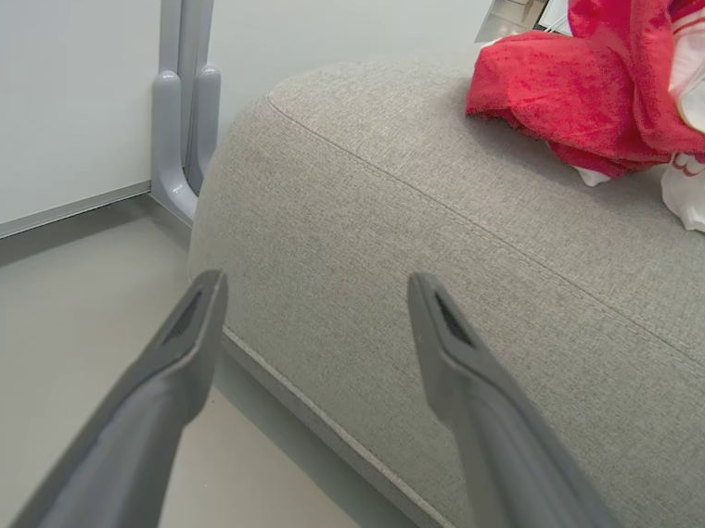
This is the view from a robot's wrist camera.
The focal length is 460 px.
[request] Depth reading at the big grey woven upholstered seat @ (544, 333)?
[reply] 275 mm.
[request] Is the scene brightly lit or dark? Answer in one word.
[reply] Bright
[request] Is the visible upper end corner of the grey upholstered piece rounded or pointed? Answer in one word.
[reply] Rounded
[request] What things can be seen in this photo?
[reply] A grey upholstered seat, red and white cloth items, two gripper fingers, a grey floor and white panels are in view.
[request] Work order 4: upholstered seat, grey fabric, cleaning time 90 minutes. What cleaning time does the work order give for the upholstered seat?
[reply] The work order gives a cleaning time of 90 minutes.
